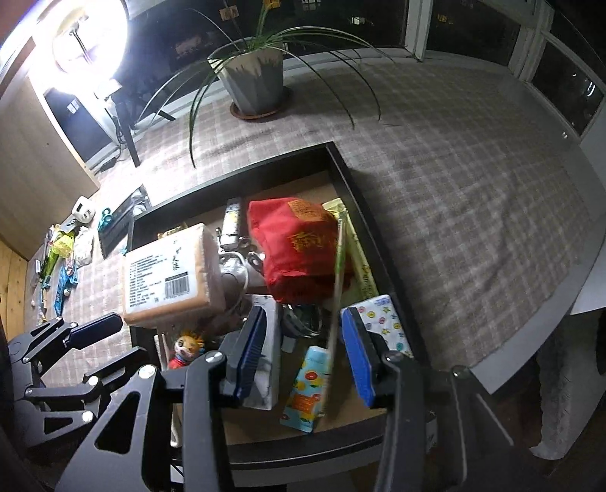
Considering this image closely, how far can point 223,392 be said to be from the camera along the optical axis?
0.06 meters

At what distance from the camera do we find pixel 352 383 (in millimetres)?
215

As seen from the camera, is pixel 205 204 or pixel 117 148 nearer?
pixel 205 204

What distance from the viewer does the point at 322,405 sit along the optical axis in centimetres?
20.4

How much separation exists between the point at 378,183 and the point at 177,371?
31.5 centimetres

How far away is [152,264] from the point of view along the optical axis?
0.641 ft

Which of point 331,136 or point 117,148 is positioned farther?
point 117,148

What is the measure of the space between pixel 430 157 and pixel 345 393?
1.183 feet

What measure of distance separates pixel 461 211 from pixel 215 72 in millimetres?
455

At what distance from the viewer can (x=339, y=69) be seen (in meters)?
0.44

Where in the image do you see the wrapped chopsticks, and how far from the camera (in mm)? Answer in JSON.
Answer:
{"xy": [337, 287], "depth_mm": 220}

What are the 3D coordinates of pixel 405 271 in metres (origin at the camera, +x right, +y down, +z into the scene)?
(0.123, 0.023, 0.256)

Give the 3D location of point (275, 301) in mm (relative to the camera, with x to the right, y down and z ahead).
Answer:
(-25, 45, 211)

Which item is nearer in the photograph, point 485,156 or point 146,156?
point 485,156

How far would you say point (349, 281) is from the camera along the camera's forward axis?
9.78 inches

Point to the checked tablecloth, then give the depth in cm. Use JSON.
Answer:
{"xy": [473, 189], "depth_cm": 28.6}

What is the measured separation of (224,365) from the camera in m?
0.07

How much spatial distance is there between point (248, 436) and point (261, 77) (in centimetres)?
51.6

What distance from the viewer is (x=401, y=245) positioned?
26.9 cm
